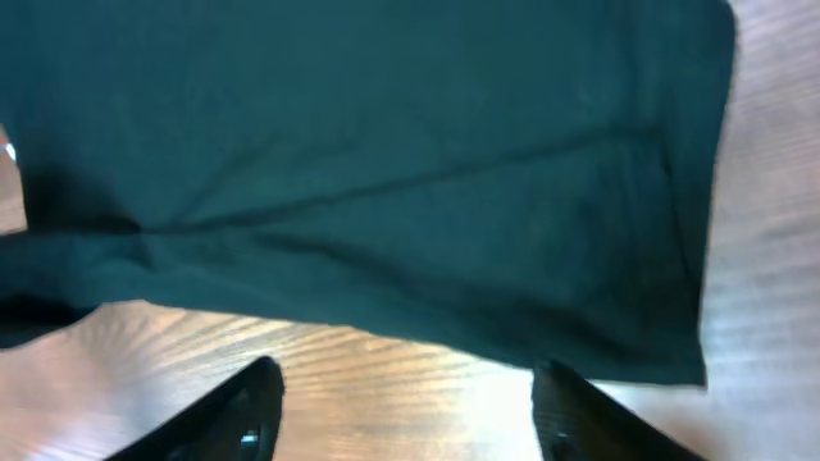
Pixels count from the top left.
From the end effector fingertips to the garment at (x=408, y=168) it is 15.5 cm.
